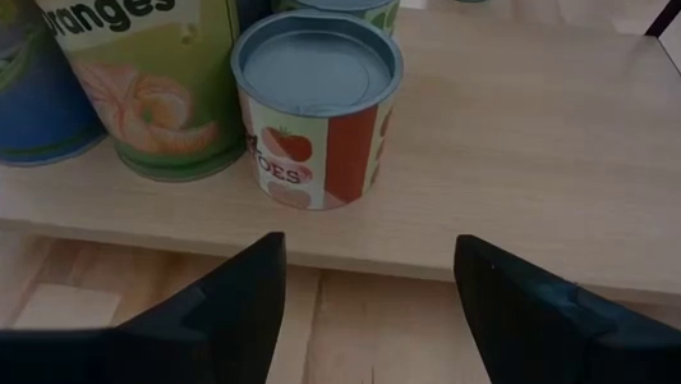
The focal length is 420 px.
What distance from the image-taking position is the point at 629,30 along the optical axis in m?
0.387

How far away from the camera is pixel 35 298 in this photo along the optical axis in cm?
19.8

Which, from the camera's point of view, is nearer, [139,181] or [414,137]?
[139,181]

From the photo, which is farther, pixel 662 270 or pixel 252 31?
pixel 662 270

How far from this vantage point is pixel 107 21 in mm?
126

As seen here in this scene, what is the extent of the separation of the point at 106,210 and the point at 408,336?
15.0 cm

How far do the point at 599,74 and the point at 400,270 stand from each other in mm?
204

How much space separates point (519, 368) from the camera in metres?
0.079

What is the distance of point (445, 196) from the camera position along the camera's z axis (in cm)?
20.5

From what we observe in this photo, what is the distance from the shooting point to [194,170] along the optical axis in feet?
0.616

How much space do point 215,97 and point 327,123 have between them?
0.049 metres

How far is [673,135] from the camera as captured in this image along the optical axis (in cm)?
24.3

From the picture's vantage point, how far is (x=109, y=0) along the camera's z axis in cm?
12.1

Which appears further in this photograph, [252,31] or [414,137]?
[414,137]

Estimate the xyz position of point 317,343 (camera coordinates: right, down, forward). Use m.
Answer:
(-0.011, 0.071, 0.196)

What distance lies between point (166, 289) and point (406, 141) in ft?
0.476

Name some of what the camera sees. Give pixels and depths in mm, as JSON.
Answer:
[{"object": "tomato-label can", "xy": [317, 113], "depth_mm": 145}]

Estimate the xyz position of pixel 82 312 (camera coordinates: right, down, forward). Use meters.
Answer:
(-0.122, 0.057, 0.195)
